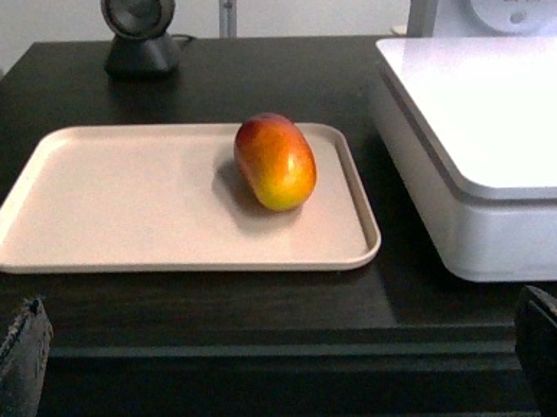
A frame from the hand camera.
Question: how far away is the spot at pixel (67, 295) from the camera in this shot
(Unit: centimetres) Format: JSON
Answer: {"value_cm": 40.4}

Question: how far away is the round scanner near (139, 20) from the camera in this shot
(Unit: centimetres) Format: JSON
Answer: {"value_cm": 70.3}

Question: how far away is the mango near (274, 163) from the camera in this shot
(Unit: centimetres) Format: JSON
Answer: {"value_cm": 46.4}

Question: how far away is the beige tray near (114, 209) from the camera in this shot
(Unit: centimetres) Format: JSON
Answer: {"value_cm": 48.4}

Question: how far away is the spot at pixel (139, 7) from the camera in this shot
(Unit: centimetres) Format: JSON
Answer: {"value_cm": 69.6}

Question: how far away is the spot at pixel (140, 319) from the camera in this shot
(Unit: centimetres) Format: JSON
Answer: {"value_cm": 38.8}

